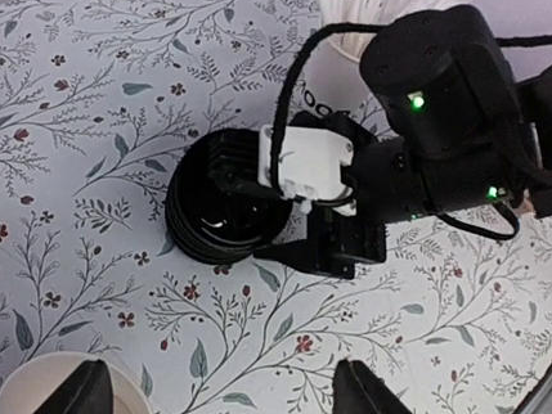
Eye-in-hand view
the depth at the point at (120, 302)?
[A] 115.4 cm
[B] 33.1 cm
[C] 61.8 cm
[B] 33.1 cm
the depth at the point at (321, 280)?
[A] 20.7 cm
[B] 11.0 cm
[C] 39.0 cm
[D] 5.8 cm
[C] 39.0 cm
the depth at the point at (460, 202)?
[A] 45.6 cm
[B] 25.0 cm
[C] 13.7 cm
[B] 25.0 cm
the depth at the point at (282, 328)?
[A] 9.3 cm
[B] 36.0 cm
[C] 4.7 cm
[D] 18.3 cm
[B] 36.0 cm
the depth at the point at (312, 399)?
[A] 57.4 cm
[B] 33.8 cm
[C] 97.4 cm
[B] 33.8 cm
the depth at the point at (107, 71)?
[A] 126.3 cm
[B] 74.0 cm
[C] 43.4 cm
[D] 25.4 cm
[C] 43.4 cm
